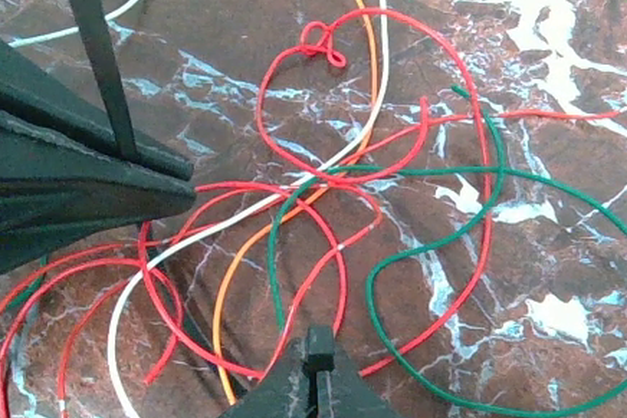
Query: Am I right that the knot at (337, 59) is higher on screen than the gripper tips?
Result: yes
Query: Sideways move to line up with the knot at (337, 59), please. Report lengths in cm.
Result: right by 1.2 cm
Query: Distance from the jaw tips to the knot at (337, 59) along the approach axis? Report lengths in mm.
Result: about 124 mm
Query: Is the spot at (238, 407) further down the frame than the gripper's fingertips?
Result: yes
